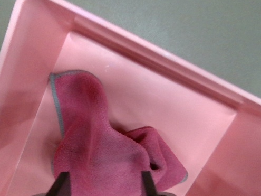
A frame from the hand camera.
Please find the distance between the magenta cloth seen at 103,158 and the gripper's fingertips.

49 millimeters

